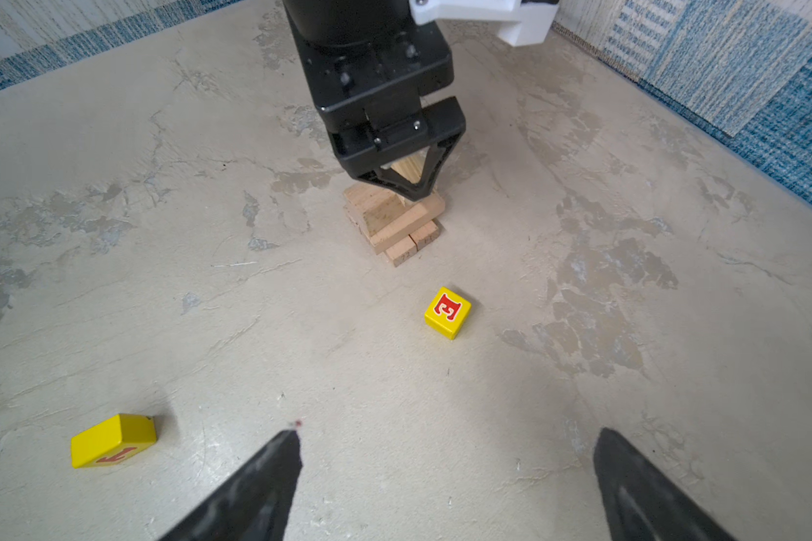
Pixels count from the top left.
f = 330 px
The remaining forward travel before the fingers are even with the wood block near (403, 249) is 20.6 cm.
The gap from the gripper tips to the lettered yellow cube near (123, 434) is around 24.7 cm.
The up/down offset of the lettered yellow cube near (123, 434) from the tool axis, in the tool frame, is 10.0 cm down.
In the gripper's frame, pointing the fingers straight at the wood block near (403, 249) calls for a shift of 3.7 cm to the left and 3.2 cm down.
